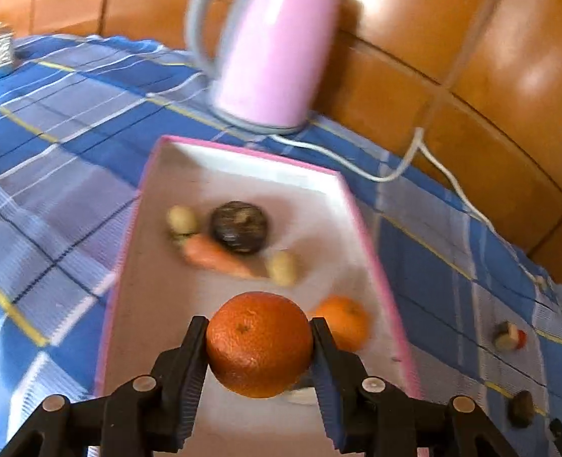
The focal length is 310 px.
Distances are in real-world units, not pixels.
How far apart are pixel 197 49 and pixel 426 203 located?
0.383 metres

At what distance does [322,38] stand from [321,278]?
0.286 metres

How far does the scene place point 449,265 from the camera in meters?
0.352

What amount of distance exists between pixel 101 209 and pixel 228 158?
0.423 feet

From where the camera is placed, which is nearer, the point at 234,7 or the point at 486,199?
the point at 234,7

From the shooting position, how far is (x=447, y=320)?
28.0 cm

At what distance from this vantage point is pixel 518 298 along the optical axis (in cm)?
37.9

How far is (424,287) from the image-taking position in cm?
30.0

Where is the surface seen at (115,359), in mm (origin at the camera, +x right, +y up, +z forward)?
(-87, -69, 137)

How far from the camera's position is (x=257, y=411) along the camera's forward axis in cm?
15.4

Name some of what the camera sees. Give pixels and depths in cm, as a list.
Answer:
- pink-rimmed white tray (139, 215): 19.9 cm

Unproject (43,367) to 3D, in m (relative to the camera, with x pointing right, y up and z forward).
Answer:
(-0.133, -0.078, 0.123)

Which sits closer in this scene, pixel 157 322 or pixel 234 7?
pixel 157 322

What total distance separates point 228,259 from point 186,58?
48.7cm

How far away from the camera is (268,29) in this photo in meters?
0.301

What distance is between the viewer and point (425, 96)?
0.457 metres

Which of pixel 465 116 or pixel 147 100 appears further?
pixel 465 116

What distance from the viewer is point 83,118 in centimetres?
30.0
